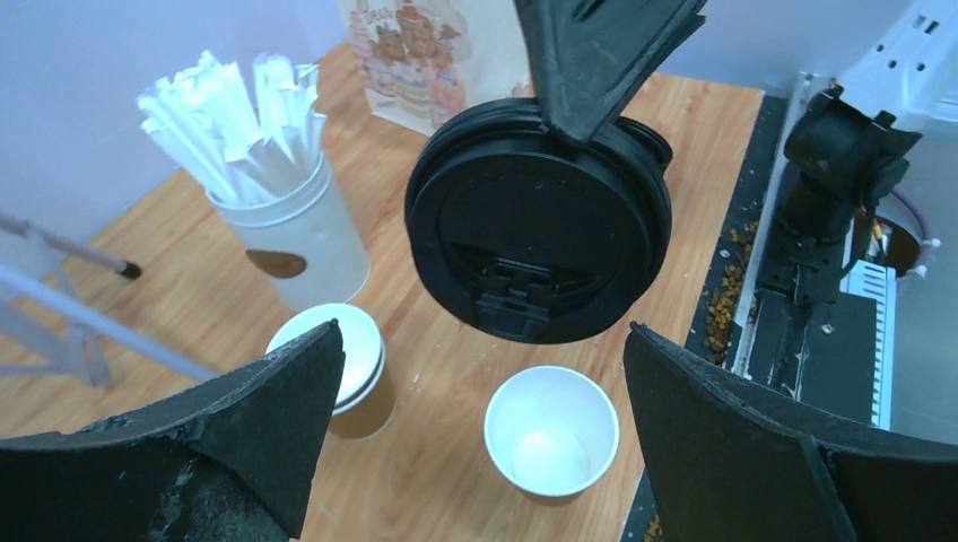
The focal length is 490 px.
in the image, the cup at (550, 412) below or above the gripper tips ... below
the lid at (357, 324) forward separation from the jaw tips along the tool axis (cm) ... 12
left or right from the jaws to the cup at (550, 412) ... right
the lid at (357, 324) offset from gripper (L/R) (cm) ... 10 left
